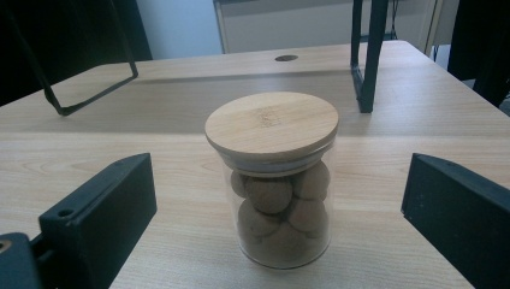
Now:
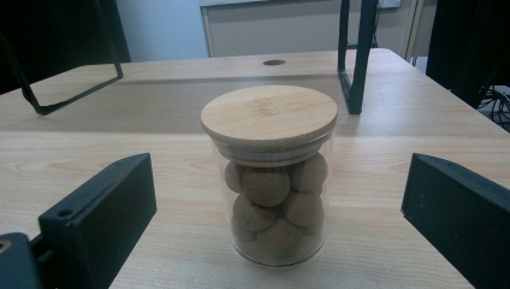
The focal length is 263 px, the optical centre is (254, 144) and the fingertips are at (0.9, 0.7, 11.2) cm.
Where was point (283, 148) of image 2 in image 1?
[282, 160]
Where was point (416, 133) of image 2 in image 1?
[429, 132]
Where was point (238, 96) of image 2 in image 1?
[242, 105]
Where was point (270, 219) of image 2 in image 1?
[273, 225]
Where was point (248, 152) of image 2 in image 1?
[249, 163]
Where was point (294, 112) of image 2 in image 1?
[295, 123]
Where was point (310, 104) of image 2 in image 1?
[312, 113]
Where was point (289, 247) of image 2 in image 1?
[292, 251]
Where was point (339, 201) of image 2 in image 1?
[345, 204]
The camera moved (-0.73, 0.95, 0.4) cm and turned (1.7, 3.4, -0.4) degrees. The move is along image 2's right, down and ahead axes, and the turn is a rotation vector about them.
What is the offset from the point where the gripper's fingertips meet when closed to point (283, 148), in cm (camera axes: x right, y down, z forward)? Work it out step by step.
Same point in image 1: (282, 160)
Lens distortion: small
Without the rotation = (282, 160) rotated by (-1.7, -3.4, 0.4) degrees = (266, 168)
Disparity in y = 168 - 148 = 20 px
Pixels from centre = 168 - 144 = 24 px
Depth = (focal length * move down - pixels from centre * move ahead) / disparity = (263 * 0.95 - 24 * 0.4) / 20 = (249.85 - 9.6) / 20 = 240.25 / 20 = 12.0 cm
Right of the camera = (x - centre x) * depth / focal length = (283 - 254) * 12.0 / 263 = 1.3 cm
Down from the camera = (y - centre y) * depth / focal length = (148 - 144) * 12.0 / 263 = 0.2 cm
Offset = (right, down, depth) - fingertips = (1.3, 0.2, 12.0) - (0.9, 0.7, 11.2) = (0.4, -0.5, 0.8) cm
Between the fingers? maybe
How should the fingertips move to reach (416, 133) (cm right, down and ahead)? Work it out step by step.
Same point in image 1: (429, 132)
Lens distortion: small
Without the rotation = (429, 132) rotated by (-1.7, -3.4, 0.4) degrees = (407, 141)
Disparity in x = 407 - 416 = -9 px, too small to triangulate
Estimated depth: about 28.8 cm
Right of the camera: about 18.0 cm
Down from the camera: about -1.2 cm
Offset = (right, down, depth) - fingertips = (18.0, -1.2, 28.8) - (0.9, 0.7, 11.2) = (17.1, -1.9, 17.6) cm
Between the fingers? no
